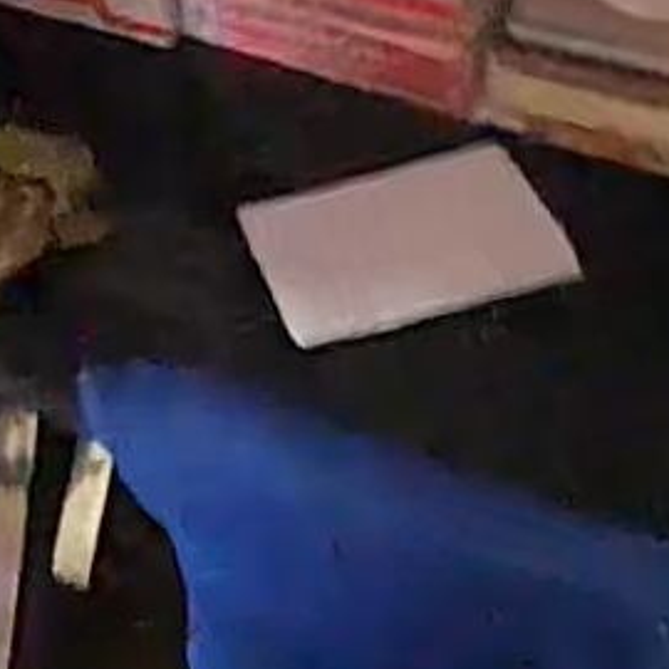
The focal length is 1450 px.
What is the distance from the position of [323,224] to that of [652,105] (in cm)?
26.2

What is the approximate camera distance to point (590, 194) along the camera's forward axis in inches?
43.04

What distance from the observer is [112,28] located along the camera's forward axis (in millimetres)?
1229

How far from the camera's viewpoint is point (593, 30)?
1104 millimetres

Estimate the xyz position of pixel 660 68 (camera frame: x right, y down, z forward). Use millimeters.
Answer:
(242, -199, 1103)

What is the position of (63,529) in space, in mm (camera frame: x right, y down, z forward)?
(-313, 224, 1670)

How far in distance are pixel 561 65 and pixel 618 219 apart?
0.128 m

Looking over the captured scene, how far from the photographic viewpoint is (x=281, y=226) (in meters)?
1.095

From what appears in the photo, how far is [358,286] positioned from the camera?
3.539ft

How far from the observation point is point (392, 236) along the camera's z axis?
1.099m

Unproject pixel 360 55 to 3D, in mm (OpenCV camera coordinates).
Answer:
(21, -226, 1173)

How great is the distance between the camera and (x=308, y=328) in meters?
1.059

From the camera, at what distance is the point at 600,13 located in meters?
1.101

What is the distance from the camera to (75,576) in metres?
1.672
